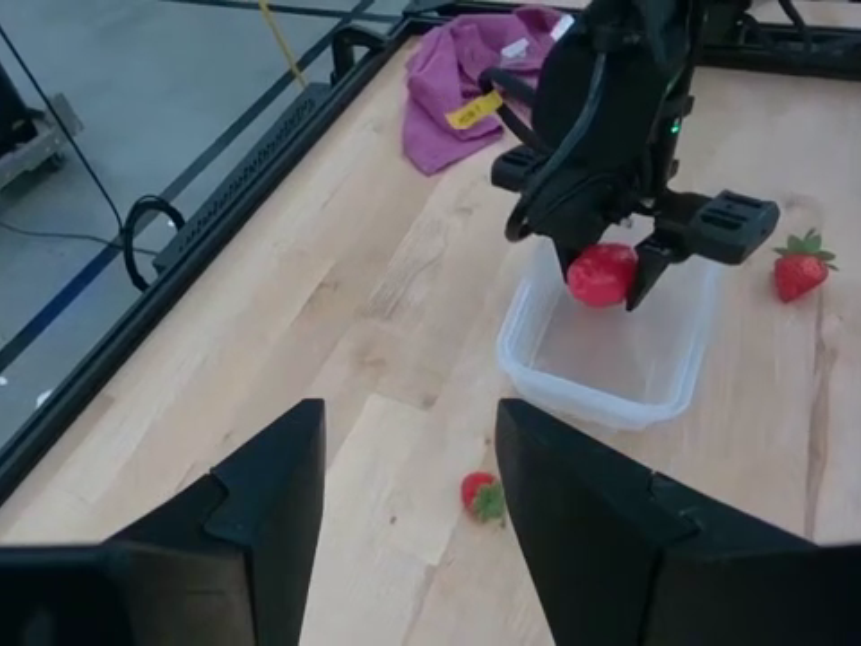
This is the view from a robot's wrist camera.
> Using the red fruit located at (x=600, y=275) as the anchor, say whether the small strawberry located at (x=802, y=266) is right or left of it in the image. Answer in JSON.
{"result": "right"}
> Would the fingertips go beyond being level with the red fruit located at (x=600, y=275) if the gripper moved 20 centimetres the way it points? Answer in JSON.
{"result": false}
